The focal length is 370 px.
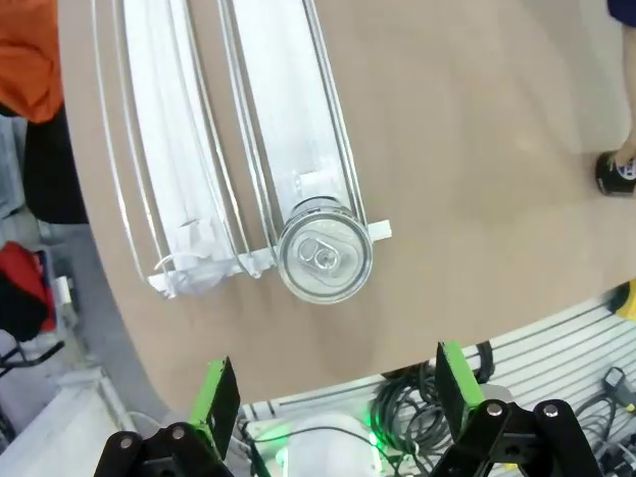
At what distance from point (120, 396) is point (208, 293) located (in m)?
1.425

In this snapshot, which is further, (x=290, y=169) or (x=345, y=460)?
(x=345, y=460)

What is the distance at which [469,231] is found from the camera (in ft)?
1.181

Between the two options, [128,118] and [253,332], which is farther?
[253,332]

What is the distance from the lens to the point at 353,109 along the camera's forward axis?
0.335 meters

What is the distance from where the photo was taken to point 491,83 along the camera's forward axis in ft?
1.083

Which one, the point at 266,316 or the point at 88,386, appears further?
the point at 88,386

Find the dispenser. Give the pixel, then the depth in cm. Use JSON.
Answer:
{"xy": [292, 116], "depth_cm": 32.7}

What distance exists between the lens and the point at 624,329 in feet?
1.776

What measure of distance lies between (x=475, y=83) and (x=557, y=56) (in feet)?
0.406

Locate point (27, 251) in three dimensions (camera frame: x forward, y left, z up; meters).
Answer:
(1.067, 1.069, -0.044)

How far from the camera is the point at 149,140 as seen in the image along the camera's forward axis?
327 mm

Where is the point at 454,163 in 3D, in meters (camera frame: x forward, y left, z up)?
(0.346, -0.135, 0.074)

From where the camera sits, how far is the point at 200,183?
336mm

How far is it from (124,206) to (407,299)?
30.8 cm

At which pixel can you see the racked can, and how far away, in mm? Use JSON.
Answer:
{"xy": [325, 260], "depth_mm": 209}

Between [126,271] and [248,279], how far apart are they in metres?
0.136

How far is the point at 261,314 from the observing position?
1.222ft

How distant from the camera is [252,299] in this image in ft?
1.209
